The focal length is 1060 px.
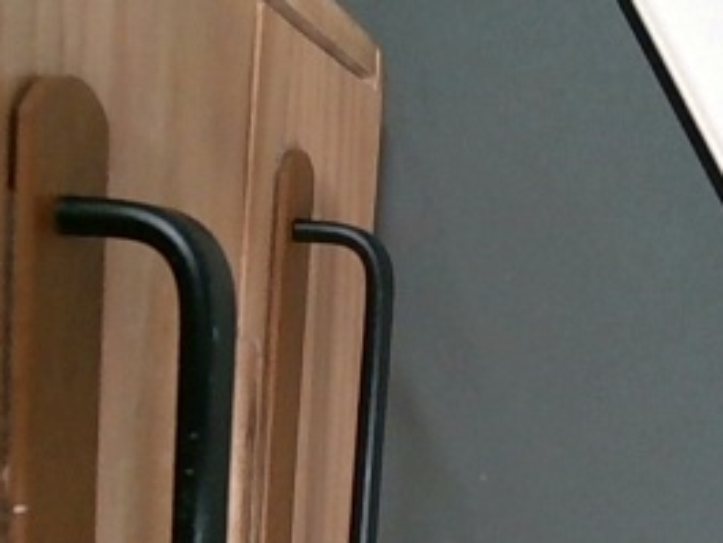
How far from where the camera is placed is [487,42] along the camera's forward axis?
45.6cm

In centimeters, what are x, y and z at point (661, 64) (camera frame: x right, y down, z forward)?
(12.3, -8.4, 43.6)

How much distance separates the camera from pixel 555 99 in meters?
0.449

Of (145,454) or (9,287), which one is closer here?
(9,287)

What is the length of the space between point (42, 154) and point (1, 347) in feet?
0.114

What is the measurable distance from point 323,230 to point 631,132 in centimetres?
16.8

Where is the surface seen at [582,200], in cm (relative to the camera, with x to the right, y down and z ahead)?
(9.4, -2.9, 44.7)

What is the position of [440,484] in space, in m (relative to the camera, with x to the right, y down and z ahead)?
(0.036, 0.096, 0.463)

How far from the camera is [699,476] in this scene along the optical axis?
0.435 metres

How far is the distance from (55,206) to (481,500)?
307mm

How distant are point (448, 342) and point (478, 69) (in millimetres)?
117

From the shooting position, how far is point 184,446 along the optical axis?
193 millimetres

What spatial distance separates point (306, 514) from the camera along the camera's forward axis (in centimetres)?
37.2

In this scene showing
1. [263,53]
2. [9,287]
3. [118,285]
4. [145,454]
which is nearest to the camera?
[9,287]

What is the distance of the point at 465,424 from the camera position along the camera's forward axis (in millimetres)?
460

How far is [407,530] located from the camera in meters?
0.467

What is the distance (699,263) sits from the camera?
43.5 cm

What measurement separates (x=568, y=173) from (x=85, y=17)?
27.6 centimetres

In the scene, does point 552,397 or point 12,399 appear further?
point 552,397

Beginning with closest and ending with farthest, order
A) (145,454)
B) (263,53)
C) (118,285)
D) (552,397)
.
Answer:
1. (118,285)
2. (145,454)
3. (263,53)
4. (552,397)

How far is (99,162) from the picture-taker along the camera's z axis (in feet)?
0.697

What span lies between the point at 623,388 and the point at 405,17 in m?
0.184

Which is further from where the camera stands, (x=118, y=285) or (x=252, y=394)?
(x=252, y=394)
